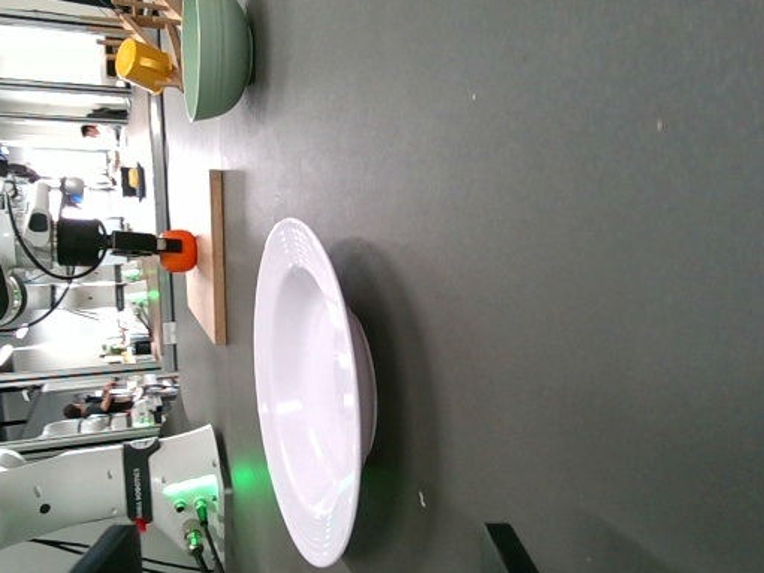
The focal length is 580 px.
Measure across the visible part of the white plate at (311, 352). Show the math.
Physical span ≈ 19.2 cm
Edge pixels: (303, 223), (329, 564)
Apparent span = sqrt((329 - 303)^2 + (564 - 223)^2) = 342 px
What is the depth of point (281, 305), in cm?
42.2
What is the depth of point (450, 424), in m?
0.262
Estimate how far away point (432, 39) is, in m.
0.256
